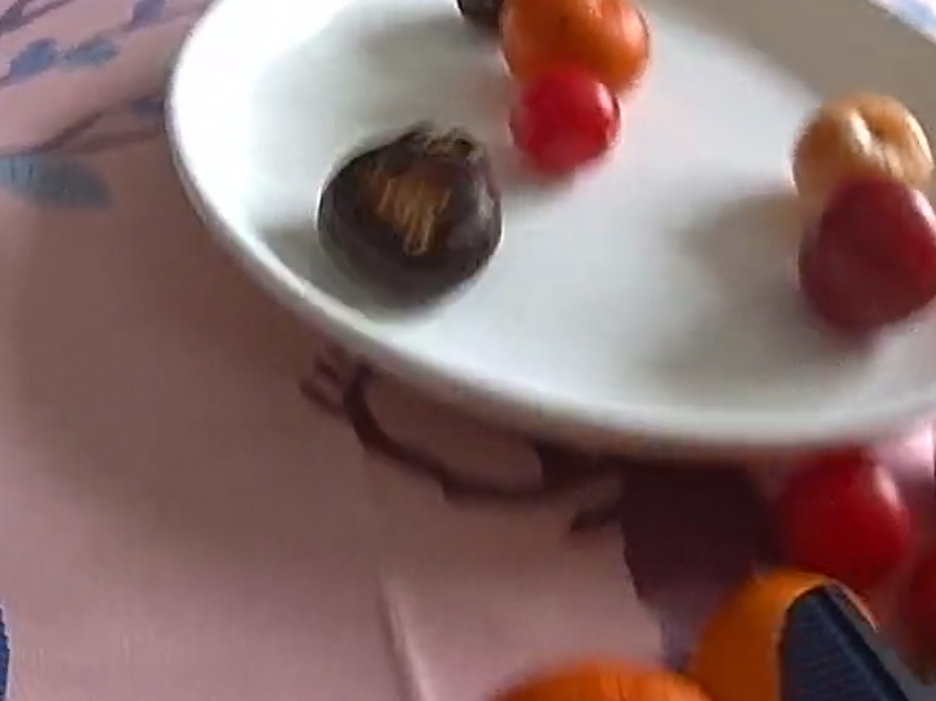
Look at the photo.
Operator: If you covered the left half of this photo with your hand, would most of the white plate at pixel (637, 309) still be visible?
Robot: yes
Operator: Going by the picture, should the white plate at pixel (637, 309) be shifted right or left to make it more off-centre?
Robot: right
